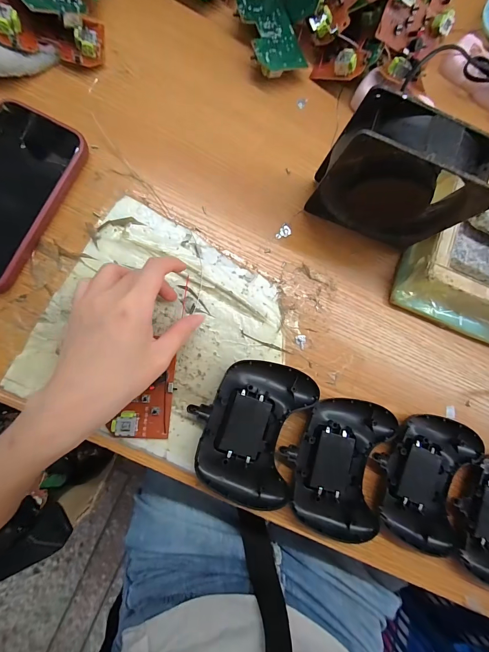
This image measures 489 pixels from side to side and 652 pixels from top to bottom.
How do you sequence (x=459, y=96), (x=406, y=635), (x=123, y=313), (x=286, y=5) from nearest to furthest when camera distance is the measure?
(x=123, y=313)
(x=286, y=5)
(x=459, y=96)
(x=406, y=635)

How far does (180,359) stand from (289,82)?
32.3 centimetres

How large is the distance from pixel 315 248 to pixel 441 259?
119 millimetres

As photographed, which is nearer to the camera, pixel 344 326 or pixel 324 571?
pixel 344 326

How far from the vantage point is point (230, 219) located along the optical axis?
30.6cm

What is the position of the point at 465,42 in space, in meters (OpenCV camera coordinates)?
(0.260, -0.334, 0.353)

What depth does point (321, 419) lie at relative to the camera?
0.29 metres

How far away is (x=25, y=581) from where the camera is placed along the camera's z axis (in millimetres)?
885

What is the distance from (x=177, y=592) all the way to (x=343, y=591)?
0.21 meters

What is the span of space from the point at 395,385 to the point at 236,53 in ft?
1.29

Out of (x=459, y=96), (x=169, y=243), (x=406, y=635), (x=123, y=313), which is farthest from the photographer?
(x=406, y=635)

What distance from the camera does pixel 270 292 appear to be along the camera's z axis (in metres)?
0.30

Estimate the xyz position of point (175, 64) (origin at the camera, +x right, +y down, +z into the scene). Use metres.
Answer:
(-0.073, -0.276, 0.317)

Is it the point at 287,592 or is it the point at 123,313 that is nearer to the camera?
the point at 123,313

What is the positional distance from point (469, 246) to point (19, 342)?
446 millimetres

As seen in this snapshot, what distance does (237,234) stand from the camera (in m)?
0.30

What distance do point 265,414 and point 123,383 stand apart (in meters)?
0.13

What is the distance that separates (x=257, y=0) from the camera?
0.31 m

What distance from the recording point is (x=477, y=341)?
0.33 m

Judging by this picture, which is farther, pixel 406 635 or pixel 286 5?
pixel 406 635

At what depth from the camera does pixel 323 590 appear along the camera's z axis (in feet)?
1.18

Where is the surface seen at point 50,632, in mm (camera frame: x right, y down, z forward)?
(-570, 900, 879)

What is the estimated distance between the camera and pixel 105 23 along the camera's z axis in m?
0.31
